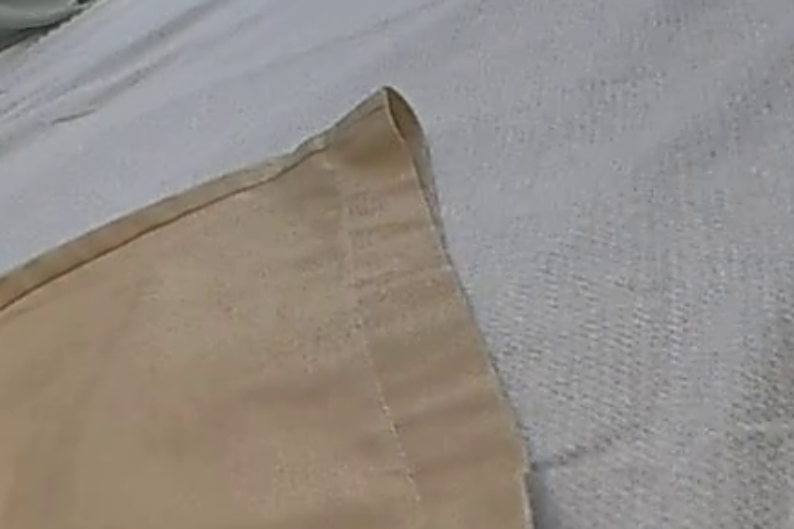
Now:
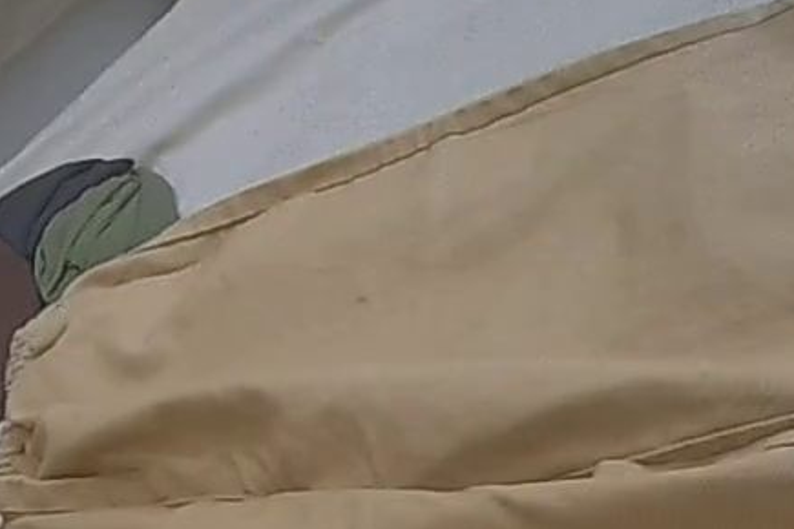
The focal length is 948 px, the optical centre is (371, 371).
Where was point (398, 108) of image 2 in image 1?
out of view
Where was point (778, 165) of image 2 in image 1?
[208, 376]
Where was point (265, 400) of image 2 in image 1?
out of view
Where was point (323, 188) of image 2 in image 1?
out of view
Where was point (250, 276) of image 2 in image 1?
out of view
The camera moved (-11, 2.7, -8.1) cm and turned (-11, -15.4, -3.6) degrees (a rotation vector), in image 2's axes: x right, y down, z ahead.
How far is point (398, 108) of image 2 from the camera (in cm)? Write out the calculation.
In image 1: out of view, so can't triangulate
Depth ≈ 53.0 cm
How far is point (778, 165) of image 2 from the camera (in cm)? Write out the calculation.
In image 1: (208, 376)
Lens distortion: too large to triangulate
Depth ≈ 28.9 cm
